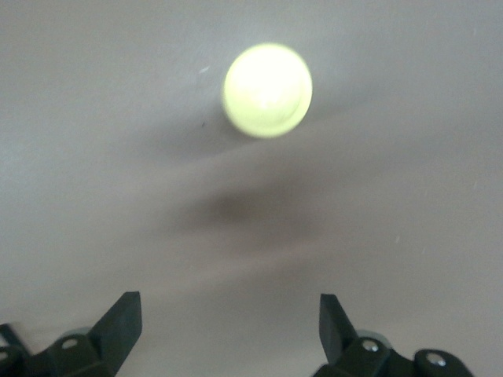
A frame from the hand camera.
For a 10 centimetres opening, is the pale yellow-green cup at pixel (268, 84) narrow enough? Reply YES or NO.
YES
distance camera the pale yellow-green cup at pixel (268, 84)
Approximately 0.19 metres.
